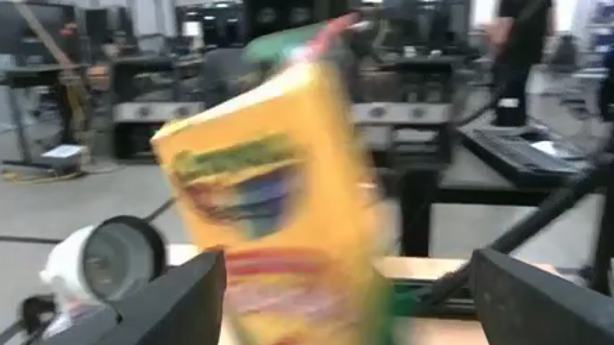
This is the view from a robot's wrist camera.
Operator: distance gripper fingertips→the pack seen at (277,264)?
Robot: about 3.4cm
